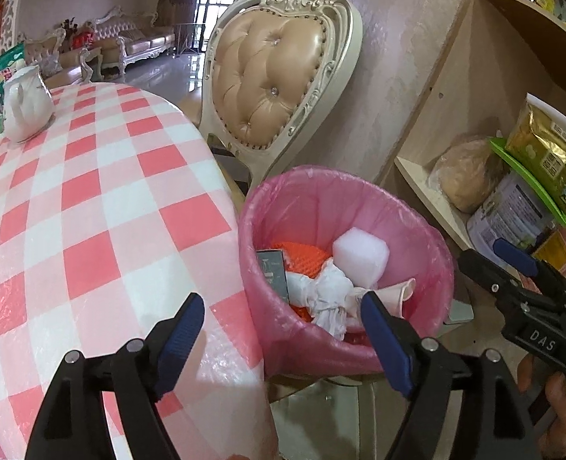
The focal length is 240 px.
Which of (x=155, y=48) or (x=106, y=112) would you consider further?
(x=155, y=48)

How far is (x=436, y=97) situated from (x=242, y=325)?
405 mm

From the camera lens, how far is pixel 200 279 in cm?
18.7

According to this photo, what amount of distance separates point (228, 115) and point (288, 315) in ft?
1.961

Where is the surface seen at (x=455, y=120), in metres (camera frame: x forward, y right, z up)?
(0.304, 0.291, 0.187)

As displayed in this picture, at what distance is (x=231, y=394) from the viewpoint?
0.135 metres

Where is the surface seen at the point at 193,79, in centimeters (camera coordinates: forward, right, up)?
(282.4, -126.8, 214.9)

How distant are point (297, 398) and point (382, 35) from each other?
3.596ft

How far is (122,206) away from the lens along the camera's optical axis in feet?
0.698

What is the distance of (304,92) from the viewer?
0.435m

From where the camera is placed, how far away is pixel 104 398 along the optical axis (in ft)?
0.339

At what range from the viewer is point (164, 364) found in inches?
2.70

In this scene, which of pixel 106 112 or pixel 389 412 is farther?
pixel 389 412

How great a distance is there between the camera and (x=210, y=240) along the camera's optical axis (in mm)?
214

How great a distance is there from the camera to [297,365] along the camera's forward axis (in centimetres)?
18.0

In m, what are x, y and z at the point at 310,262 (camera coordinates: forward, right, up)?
(0.349, 0.040, -0.047)

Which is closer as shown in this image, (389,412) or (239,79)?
(239,79)

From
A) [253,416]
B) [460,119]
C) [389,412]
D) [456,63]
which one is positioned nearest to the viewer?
[253,416]

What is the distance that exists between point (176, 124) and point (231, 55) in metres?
0.344

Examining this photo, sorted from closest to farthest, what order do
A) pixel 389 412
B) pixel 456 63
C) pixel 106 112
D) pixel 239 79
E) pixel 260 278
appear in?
pixel 260 278 → pixel 456 63 → pixel 106 112 → pixel 239 79 → pixel 389 412

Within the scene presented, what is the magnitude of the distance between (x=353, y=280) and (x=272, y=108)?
0.399 meters

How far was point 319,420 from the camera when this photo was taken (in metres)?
0.705

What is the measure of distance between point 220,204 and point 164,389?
20.1 cm
